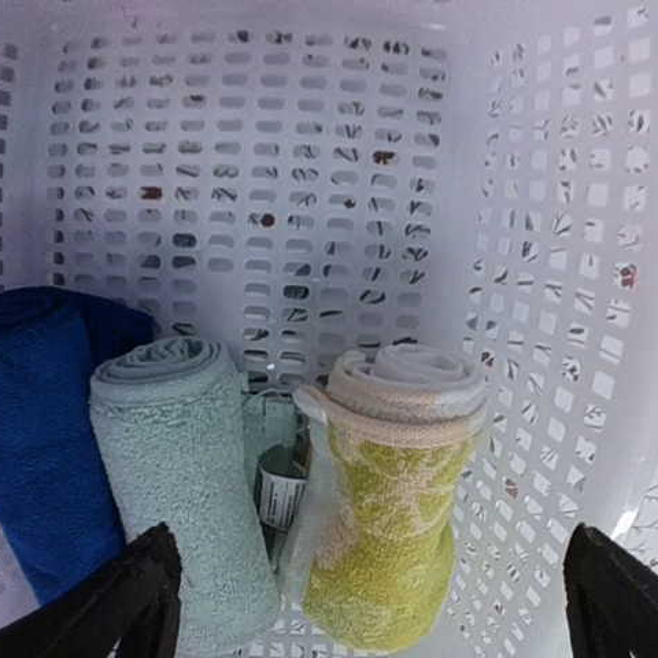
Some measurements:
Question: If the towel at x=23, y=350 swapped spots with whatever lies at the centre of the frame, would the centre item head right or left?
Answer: left

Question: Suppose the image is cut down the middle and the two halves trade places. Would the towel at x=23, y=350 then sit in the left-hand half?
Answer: no

